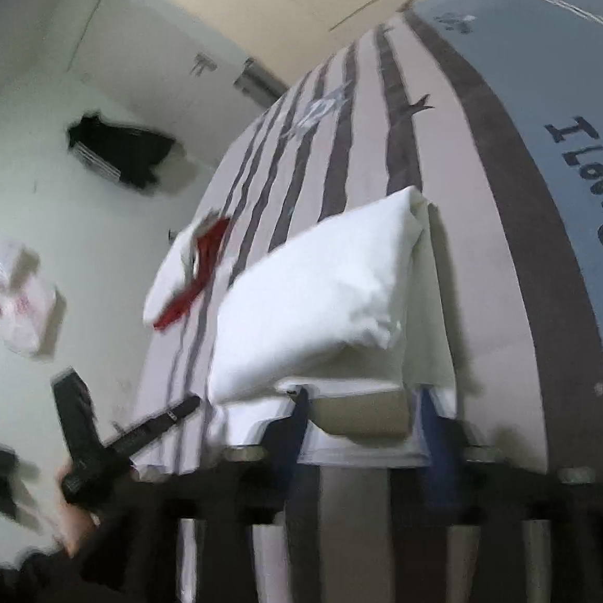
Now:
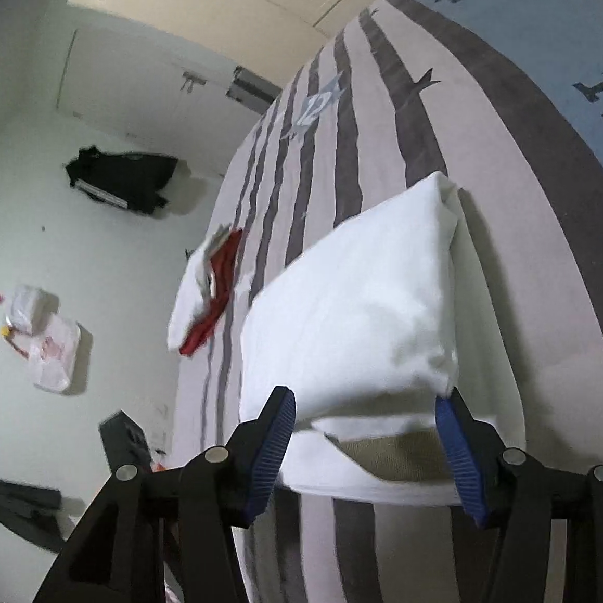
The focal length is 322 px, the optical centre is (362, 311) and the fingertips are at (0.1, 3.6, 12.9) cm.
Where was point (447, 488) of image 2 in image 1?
[389, 451]
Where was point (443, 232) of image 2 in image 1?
[405, 235]
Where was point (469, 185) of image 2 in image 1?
[438, 201]
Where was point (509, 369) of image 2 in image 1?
[448, 353]
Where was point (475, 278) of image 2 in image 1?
[429, 277]
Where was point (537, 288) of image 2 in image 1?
[480, 290]
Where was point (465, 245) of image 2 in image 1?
[425, 251]
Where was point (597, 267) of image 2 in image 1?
[533, 277]
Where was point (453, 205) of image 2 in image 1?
[421, 217]
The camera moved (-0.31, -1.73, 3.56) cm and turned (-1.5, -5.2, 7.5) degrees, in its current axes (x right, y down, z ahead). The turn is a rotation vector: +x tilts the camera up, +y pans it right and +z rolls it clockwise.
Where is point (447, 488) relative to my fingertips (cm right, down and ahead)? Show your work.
Match in image 1: (389, 451)
Lens distortion: too large to triangulate
Depth ≈ 15.3 cm
Right of the camera ≈ 4.6 cm
Down from the camera ≈ 9.7 cm
From the fingertips = (right, down, depth) - fingertips = (4.6, 9.7, 15.3) - (0.1, 3.6, 12.9) = (4.5, 6.1, 2.4) cm
Between the fingers? no
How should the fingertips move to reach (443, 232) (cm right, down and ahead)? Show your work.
Match in image 1: (405, 235)
Lens distortion: too large to triangulate
Depth ≈ 17.0 cm
Right of the camera ≈ 4.4 cm
Down from the camera ≈ -4.4 cm
From the fingertips = (right, down, depth) - fingertips = (4.4, -4.4, 17.0) - (0.1, 3.6, 12.9) = (4.3, -8.0, 4.1) cm
Between the fingers? no
